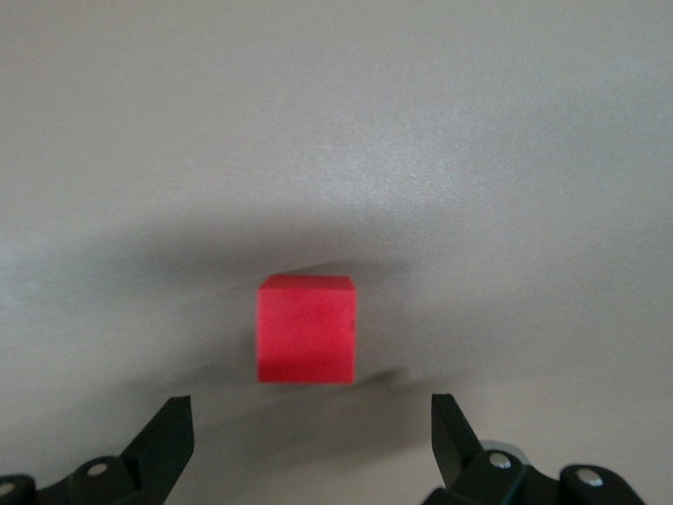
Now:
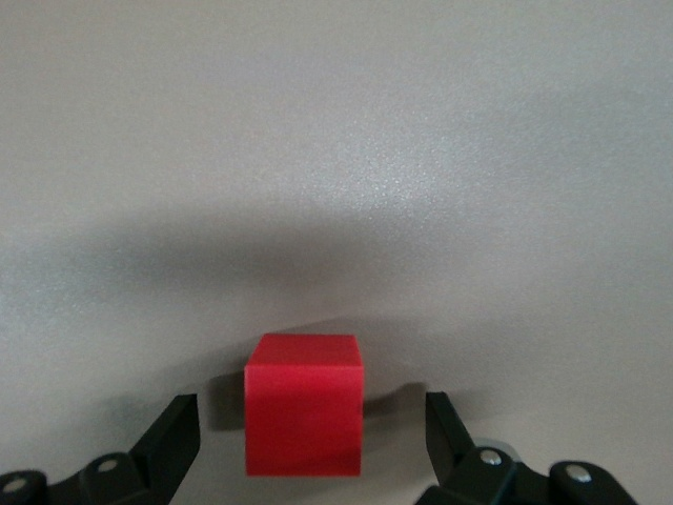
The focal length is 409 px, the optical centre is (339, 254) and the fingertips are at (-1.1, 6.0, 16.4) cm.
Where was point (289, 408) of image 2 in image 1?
[293, 324]
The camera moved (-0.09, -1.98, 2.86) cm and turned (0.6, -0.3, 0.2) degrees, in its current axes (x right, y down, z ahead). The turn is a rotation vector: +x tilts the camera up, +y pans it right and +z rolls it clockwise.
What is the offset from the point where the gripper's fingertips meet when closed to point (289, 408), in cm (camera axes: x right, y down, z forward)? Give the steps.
In image 1: (293, 324)
Lens distortion: small
Corrected for the turn = (293, 324) rotated by (-0.6, 0.3, -0.2) degrees = (295, 329)
Shift in y = 329 − 408 = -79 px
Pixels from centre = 329 − 254 = 75 px
Depth = (focal length × move down − pixels from centre × move ahead) ÷ shift = (409 × (-1.98) − 75 × 2.86) ÷ (-79) = (-809.82 − 214.5) ÷ (-79) = -1024.32 ÷ (-79) = 13.0 cm
Right of the camera = (x − centre x) × depth ÷ focal length = (289 − 339) × 13.0 ÷ 409 = -1.6 cm
Down from the camera = (y − centre y) × depth ÷ focal length = (408 − 254) × 13.0 ÷ 409 = 4.9 cm
From the fingertips = (right, down, depth) − fingertips = (-1.6, 4.9, 13.0) − (-1.1, 6.0, 16.4) = (-0.5, -1.1, -3.4) cm
Between the fingers? maybe
